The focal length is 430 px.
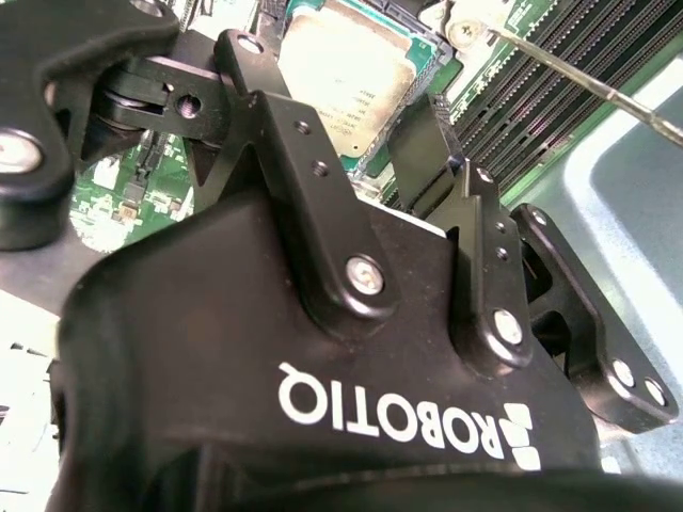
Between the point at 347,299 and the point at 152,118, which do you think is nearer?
the point at 347,299

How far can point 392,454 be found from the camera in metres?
0.060

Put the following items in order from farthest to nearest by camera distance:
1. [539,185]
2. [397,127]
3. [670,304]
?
[539,185] → [397,127] → [670,304]

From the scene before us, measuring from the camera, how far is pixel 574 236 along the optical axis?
14.8cm

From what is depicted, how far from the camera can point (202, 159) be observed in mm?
126

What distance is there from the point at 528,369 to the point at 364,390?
0.137 feet

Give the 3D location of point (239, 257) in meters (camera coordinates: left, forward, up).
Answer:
(0.016, 0.070, -0.001)

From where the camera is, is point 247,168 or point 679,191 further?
point 679,191

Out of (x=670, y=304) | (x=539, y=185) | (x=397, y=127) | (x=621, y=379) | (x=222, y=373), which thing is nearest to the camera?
(x=222, y=373)

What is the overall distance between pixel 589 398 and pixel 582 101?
104 millimetres

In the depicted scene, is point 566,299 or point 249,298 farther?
point 566,299

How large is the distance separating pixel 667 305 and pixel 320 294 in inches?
4.29

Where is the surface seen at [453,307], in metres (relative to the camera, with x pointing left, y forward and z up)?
(-0.023, 0.087, -0.011)

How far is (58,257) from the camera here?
0.220ft

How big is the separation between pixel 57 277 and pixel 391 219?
0.064m

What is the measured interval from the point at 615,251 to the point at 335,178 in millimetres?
105

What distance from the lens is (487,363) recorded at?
7.8cm

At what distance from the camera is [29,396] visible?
217 millimetres

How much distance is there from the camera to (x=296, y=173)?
79 mm

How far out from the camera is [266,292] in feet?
0.224

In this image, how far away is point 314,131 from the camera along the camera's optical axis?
92mm

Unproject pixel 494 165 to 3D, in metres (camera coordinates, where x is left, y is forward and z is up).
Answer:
(-0.060, 0.164, 0.034)

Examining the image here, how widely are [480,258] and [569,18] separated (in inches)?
3.47
